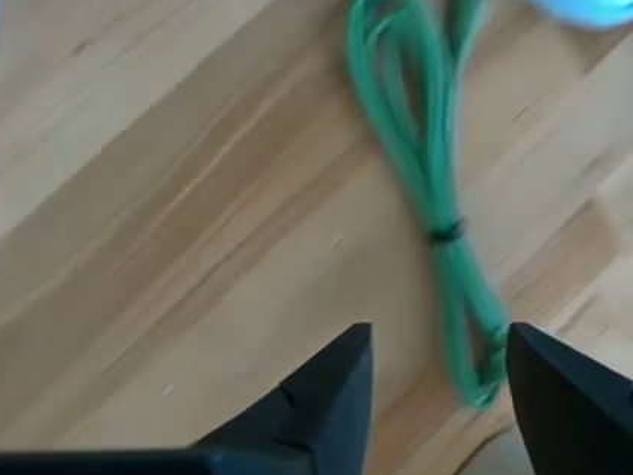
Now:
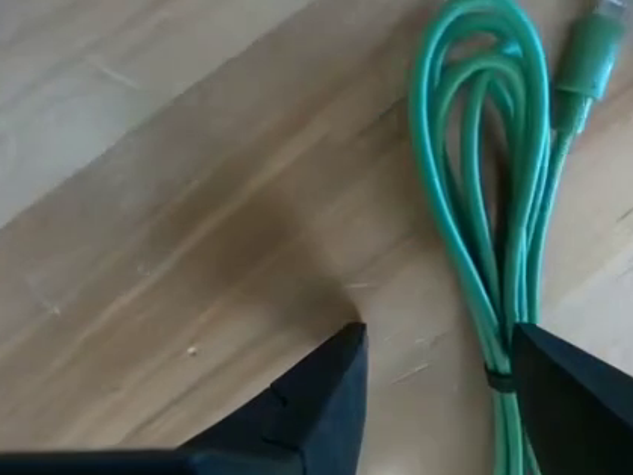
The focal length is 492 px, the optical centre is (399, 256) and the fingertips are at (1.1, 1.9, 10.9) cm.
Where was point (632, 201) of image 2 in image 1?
[519, 109]
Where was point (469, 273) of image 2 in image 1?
[405, 160]
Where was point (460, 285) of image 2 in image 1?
[398, 176]
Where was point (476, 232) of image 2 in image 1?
[408, 133]
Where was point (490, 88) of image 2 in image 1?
[400, 32]
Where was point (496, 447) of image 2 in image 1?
[439, 285]
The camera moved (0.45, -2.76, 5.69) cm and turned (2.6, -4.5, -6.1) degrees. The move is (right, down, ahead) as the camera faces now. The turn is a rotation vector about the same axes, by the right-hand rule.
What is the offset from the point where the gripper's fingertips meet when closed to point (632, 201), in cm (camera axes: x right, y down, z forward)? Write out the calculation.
In image 1: (519, 109)
Lens distortion: small
Without the rotation = (519, 109) rotated by (-2.6, 4.5, 6.1) degrees = (573, 146)
Disparity in x = 573 - 632 = -59 px
Pixels from centre = 573 - 399 = 174 px
Depth = (focal length × move right - pixels from centre × move ahead) / disparity = (492 × 0.45 - 174 × 5.69) / (-59) = (221.4 - 990.06) / (-59) = -768.66 / (-59) = 13.0 cm
Right of the camera = (x - centre x) × depth / focal length = (632 - 399) × 13.0 / 492 = 6.2 cm
Down from the camera = (y - centre y) × depth / focal length = (201 - 256) × 13.0 / 492 = -1.5 cm
Offset = (right, down, depth) - fingertips = (6.2, -1.5, 13.0) - (1.1, 1.9, 10.9) = (5.1, -3.4, 2.1) cm
Between the fingers? no
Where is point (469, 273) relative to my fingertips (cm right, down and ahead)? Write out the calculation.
In image 1: (405, 160)
Lens distortion: small
Without the rotation = (405, 160) rotated by (-2.6, 4.5, 6.1) degrees = (452, 186)
Disparity in y = 186 - 273 = -87 px
Pixels from centre = 186 - 256 = -70 px
Depth = (focal length × move down - pixels from centre × move ahead) / disparity = (492 × (-2.76) - (-70) × 5.69) / (-87) = (-1357.92 - (-398.3)) / (-87) = -959.62 / (-87) = 11.0 cm
Right of the camera = (x - centre x) × depth / focal length = (469 - 399) × 11.0 / 492 = 1.6 cm
Down from the camera = (y - centre y) × depth / focal length = (273 - 256) × 11.0 / 492 = 0.4 cm
Offset = (right, down, depth) - fingertips = (1.6, 0.4, 11.0) - (1.1, 1.9, 10.9) = (0.5, -1.5, 0.1) cm
Between the fingers? maybe
